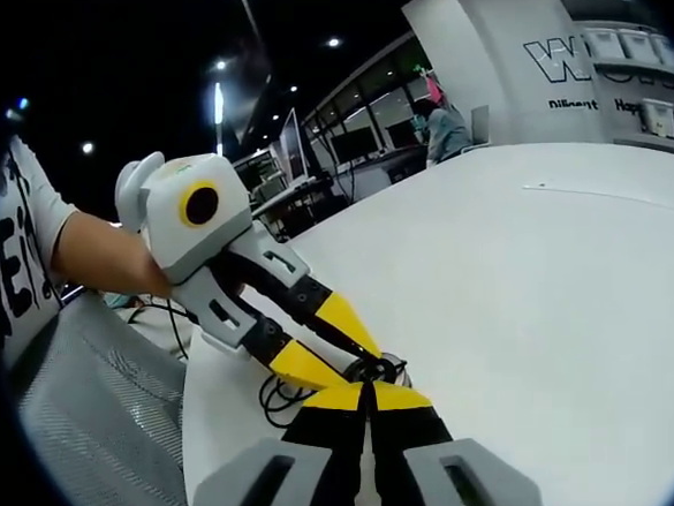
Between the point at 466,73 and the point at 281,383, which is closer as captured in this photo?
the point at 281,383

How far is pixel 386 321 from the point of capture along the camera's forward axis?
0.196 metres

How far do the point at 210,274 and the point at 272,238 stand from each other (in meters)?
0.052

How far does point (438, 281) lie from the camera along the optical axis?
0.211 metres

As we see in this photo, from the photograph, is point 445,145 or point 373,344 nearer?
point 373,344

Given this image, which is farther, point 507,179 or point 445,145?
point 445,145

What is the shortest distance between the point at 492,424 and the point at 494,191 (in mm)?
387

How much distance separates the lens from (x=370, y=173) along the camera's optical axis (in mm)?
2086

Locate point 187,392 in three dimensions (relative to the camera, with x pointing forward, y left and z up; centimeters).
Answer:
(21.2, 18.2, -15.7)

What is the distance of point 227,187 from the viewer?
0.137 meters

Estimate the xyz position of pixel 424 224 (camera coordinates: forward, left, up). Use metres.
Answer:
(0.349, -0.131, 0.045)

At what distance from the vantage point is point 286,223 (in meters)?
3.542

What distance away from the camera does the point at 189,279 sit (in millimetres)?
138

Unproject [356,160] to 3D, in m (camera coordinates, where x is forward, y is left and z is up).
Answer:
(2.552, -0.200, 1.018)

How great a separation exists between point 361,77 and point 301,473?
4.450 meters

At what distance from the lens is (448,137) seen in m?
1.639

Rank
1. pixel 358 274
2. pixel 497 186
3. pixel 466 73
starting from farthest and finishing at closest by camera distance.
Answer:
pixel 466 73 → pixel 497 186 → pixel 358 274

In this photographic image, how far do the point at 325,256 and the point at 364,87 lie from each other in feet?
13.460

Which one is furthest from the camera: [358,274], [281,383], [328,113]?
[328,113]

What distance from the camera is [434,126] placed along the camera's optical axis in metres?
1.646

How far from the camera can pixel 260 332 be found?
0.125 meters

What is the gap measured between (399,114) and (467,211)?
3.640 meters

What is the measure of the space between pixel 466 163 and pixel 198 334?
0.827 m
